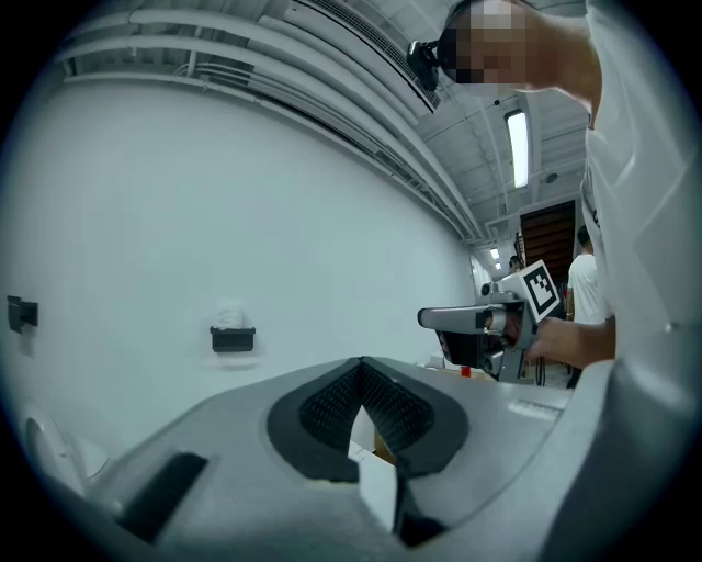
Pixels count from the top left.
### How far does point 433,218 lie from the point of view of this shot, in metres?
2.336 metres or so.

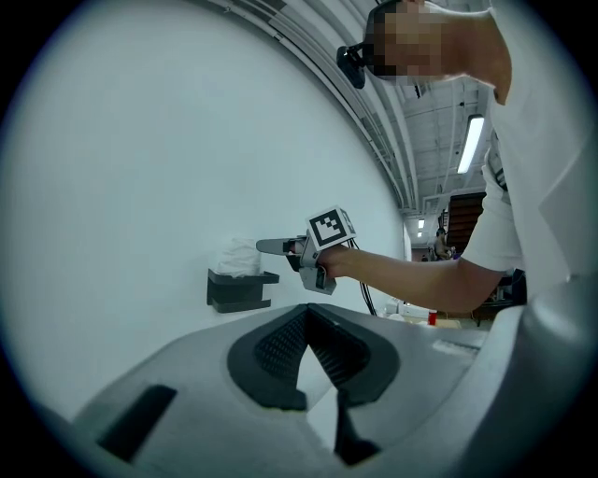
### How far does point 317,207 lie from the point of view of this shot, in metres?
0.673 metres or so.

